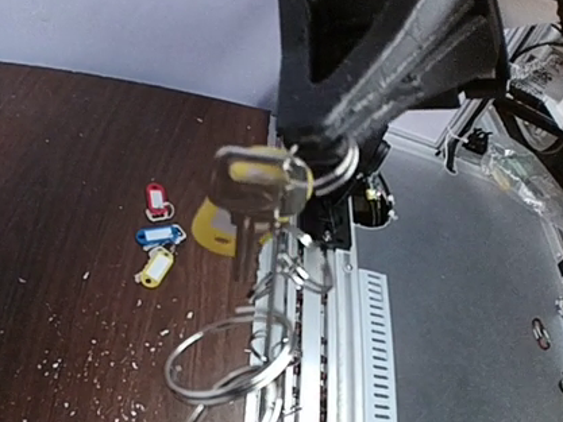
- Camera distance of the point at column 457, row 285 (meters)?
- Around 0.588 meters
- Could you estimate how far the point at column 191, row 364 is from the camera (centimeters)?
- Around 40.8 centimeters
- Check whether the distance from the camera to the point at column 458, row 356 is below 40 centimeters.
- No
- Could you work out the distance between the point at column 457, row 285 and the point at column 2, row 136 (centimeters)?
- Around 64.8 centimeters
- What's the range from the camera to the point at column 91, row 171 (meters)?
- Around 0.530 meters
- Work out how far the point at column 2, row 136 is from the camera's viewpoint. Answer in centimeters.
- Around 52.4 centimeters
